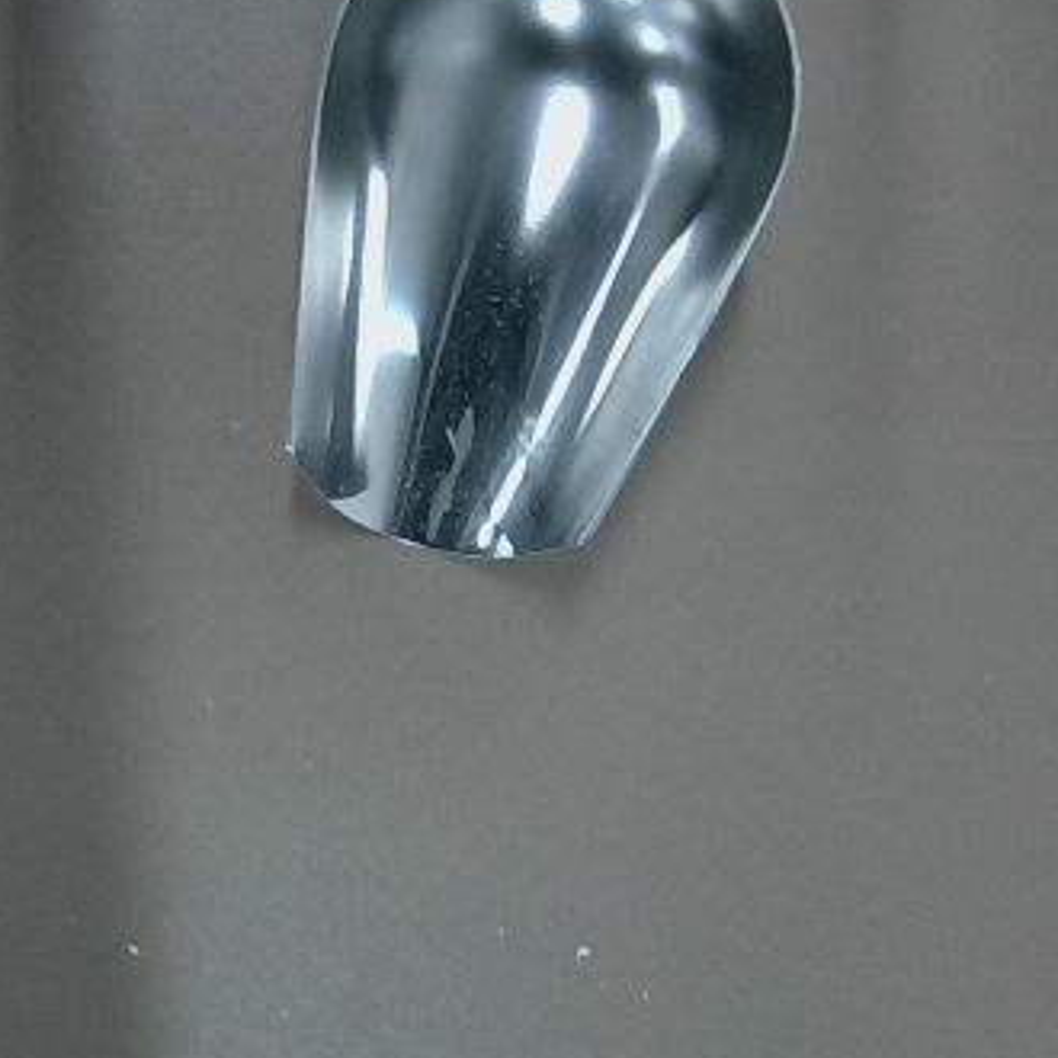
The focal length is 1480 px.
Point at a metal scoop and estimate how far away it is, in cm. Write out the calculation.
Position in the image: (559, 97)
Endpoints: (328, 81), (783, 157)
Apparent size = √((783 - 328)² + (157 - 81)²) = 461 px
True size ≈ 9.5 cm
Depth = focal length · true size / apparent size = 1480 · 9.5 / 461 = 30.5 cm
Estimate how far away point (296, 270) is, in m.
0.341
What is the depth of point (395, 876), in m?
0.342
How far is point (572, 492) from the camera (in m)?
0.319
